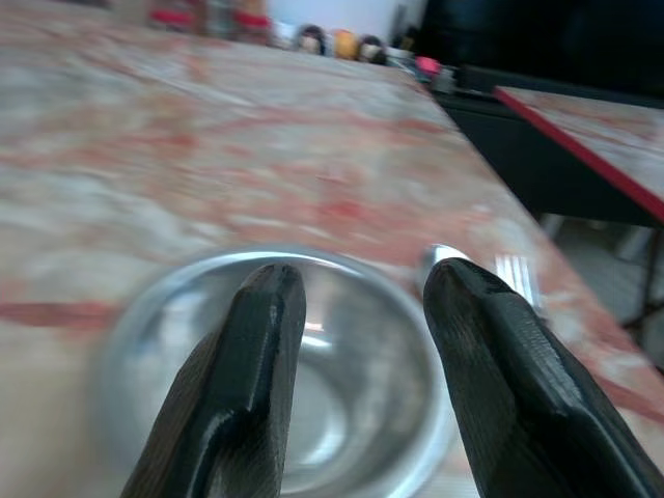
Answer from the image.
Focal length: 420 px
### Tell me how much more distant the point at column 199, row 201 is than the point at column 93, row 231.
(1) 4.9 centimeters
(2) 3.4 centimeters
1

### What's the distance between the point at column 261, row 356 and the point at column 314, row 247?
(1) 43.5 centimeters
(2) 22.1 centimeters
(3) 11.2 centimeters
2

### Let me know the depth of the point at column 457, row 132.
(1) 55.3 centimeters
(2) 32.1 centimeters
(3) 95.1 centimeters
(4) 163.7 centimeters
1

### What distance separates the point at column 59, row 237 from the camera?
(1) 25.1 centimeters
(2) 49.4 centimeters
(3) 12.8 centimeters
(4) 6.5 centimeters
1

